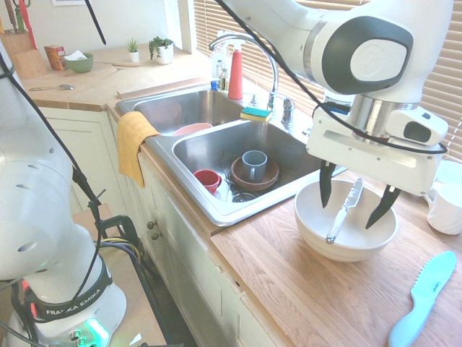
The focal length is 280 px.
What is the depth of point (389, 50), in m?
0.31
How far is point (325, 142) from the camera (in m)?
0.48
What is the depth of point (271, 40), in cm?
41.2
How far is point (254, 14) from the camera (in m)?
0.38
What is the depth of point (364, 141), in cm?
43.6
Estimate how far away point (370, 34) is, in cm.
30.1
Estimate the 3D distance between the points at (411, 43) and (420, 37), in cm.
2.6
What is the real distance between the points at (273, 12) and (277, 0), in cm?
1.5
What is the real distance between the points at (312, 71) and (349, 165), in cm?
18.3
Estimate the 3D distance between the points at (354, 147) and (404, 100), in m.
0.10
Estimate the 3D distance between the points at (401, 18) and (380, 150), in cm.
17.7
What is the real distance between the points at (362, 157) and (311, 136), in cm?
9.0
